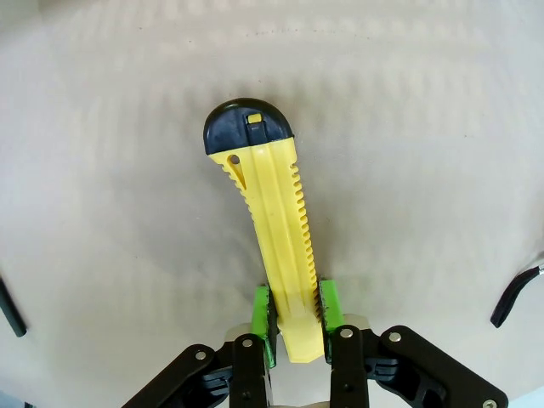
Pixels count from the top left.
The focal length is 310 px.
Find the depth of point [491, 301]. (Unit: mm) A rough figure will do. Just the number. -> 157
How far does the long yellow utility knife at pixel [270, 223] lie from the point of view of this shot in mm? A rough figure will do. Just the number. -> 132
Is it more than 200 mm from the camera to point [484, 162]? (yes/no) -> No.
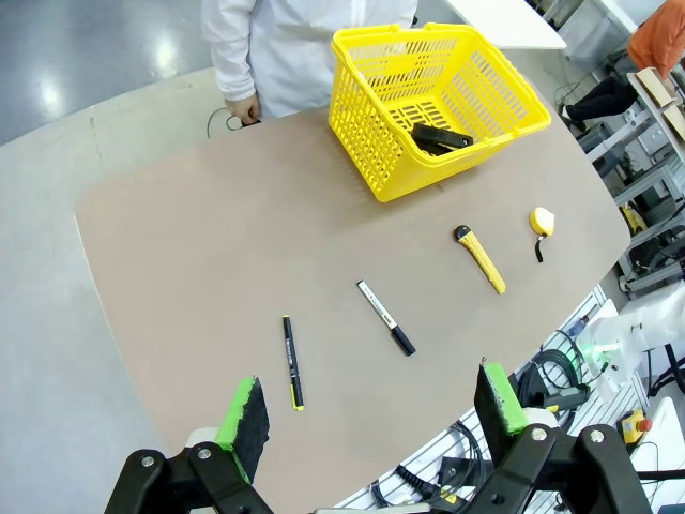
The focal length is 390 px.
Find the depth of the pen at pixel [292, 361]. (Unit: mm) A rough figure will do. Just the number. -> 520
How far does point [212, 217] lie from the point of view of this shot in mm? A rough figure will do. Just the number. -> 562
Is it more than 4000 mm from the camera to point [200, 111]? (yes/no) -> No.
